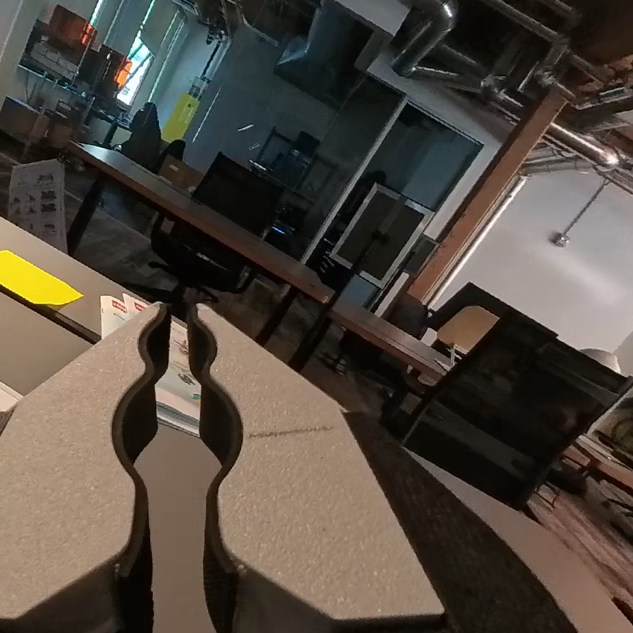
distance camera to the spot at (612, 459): 9.0 feet
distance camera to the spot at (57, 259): 1.6 feet
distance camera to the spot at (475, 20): 17.0 feet
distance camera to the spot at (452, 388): 6.7 feet
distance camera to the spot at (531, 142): 16.7 feet
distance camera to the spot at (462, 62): 17.8 feet
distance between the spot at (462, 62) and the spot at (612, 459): 12.7 feet
